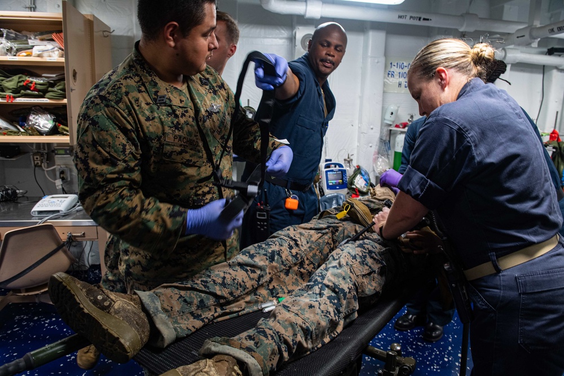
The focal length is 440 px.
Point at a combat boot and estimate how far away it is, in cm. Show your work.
Location: (101, 316)
Edges: (49, 281), (144, 344)
Size in pixels = sqrt((144 - 49)^2 + (344 - 281)^2) = 114 px
Actual size: about 30.3 cm
Distance from the camera = focal length * actual size / size in pixels = 440 * 30.3 / 114 = 116.9 cm
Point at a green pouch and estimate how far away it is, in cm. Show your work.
Location: (357, 213)
Edges: (343, 203), (374, 229)
Size in pixels = sqrt((374 - 343)^2 + (229 - 203)^2) = 40 px
Actual size: about 18.6 cm
Distance from the camera = focal length * actual size / size in pixels = 440 * 18.6 / 40 = 204.6 cm
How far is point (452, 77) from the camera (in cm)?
137.2
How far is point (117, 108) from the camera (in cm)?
121.9
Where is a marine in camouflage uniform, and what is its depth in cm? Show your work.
Location: (157, 169)
Edges: (137, 44), (147, 289)
Size in pixels = sqrt((147 - 137)^2 + (289 - 44)^2) = 245 px
Actual size: about 74.9 cm
Distance from the camera = focal length * actual size / size in pixels = 440 * 74.9 / 245 = 134.5 cm
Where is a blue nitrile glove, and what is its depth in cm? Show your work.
Location: (211, 221)
Edges: (186, 220), (242, 222)
Size in pixels = sqrt((242 - 186)^2 + (222 - 220)^2) = 56 px
Actual size: about 17.1 cm
Distance from the camera = focal length * actual size / size in pixels = 440 * 17.1 / 56 = 134.4 cm
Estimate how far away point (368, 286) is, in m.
1.541
